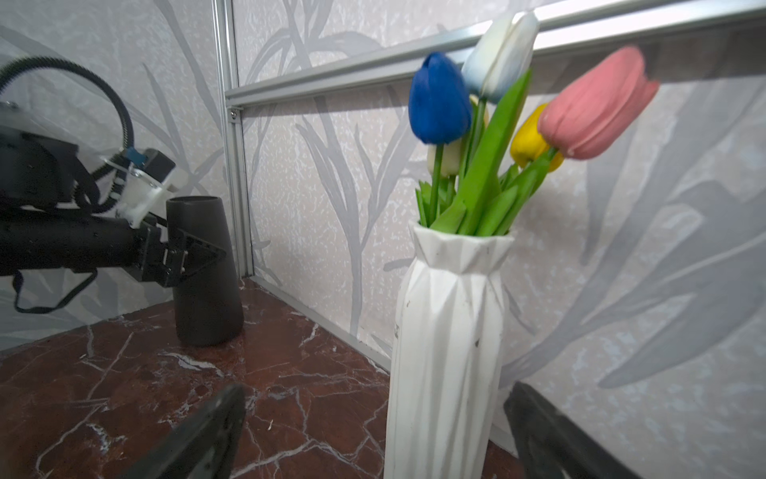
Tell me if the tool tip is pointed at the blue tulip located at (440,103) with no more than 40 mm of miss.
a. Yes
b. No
b
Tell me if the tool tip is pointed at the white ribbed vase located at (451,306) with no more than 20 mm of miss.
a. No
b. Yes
a
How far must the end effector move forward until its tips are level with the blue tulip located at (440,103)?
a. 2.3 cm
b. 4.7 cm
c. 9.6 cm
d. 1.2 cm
c
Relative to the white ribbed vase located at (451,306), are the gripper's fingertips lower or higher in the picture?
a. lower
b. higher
a
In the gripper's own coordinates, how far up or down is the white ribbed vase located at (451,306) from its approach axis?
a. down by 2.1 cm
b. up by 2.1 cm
a
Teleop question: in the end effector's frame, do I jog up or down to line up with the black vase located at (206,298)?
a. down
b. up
a
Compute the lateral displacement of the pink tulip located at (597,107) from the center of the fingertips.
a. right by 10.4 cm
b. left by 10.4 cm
a
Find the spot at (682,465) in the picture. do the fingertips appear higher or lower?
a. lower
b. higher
b
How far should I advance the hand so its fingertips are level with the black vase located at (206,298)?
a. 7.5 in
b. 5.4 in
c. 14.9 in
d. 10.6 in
d
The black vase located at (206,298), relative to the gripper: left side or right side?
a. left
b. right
a
